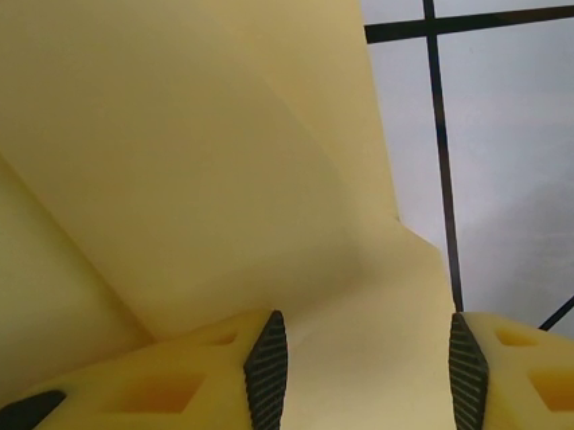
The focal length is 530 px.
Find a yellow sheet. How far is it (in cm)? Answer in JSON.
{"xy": [136, 116], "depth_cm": 8.0}
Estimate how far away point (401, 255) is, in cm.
12.1
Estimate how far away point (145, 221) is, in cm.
8.2
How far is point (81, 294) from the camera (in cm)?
7.6
